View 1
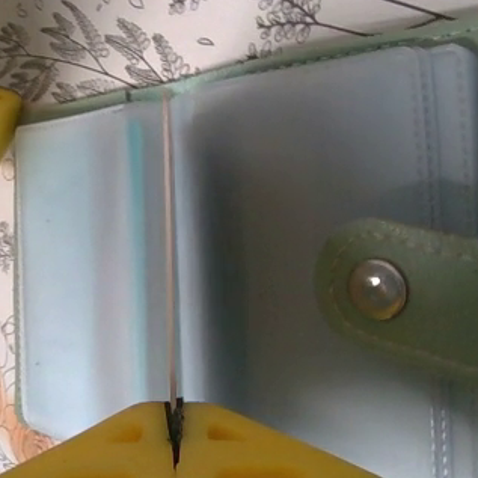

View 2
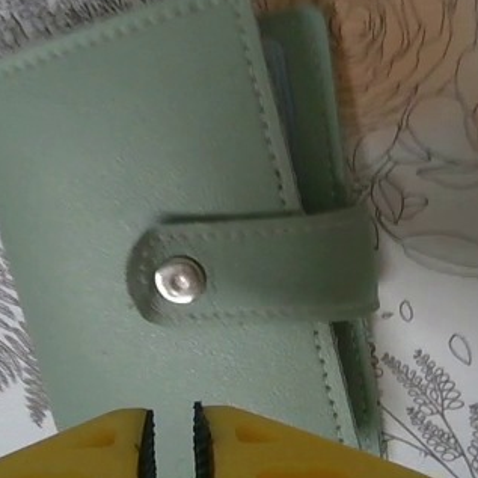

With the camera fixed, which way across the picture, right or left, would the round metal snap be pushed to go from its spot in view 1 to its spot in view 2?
left
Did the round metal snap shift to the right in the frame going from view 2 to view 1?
yes
